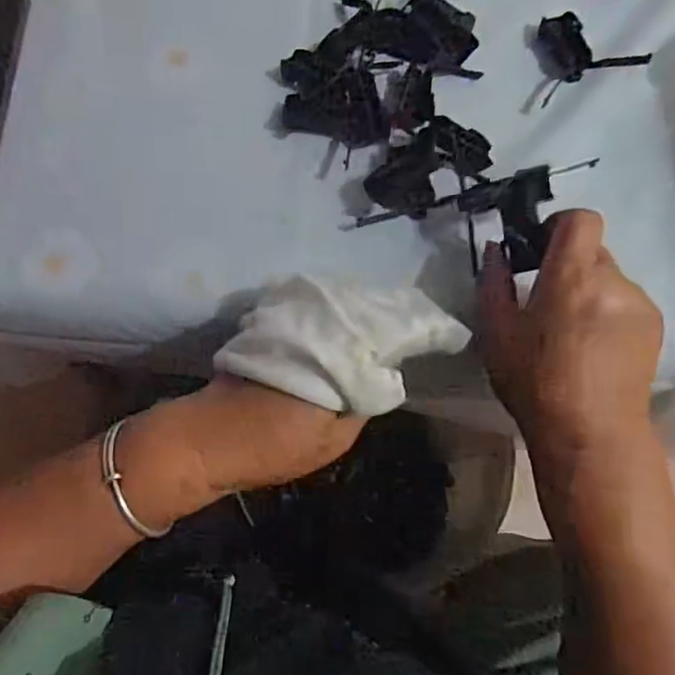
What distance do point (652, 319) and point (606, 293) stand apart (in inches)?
1.20

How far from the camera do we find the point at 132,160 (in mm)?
362

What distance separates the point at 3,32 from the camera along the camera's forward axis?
36.9cm

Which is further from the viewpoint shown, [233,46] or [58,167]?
[233,46]

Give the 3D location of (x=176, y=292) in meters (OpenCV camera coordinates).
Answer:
(-0.101, -0.028, 0.343)

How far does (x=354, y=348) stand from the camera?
0.257 meters

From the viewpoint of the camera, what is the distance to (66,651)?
213 mm

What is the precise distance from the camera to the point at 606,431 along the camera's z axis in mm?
301

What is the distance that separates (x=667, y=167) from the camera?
414mm

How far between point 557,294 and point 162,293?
0.214 metres

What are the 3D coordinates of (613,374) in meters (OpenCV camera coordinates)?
(0.124, 0.018, 0.299)

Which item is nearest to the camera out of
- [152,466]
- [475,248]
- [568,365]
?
[152,466]

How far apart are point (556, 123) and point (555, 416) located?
0.210m

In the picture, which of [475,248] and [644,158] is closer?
[475,248]

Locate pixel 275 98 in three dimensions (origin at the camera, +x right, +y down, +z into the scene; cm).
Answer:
(-4.6, -16.0, 39.4)

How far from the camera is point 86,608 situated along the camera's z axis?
240 mm

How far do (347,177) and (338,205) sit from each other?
2.2cm

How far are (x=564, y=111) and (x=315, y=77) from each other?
0.164 metres

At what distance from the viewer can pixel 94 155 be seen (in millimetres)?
358

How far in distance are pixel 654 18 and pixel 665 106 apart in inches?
2.96

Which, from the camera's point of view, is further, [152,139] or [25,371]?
[152,139]

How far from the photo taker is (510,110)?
416mm

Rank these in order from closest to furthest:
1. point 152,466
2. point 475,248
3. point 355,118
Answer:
point 152,466 < point 475,248 < point 355,118
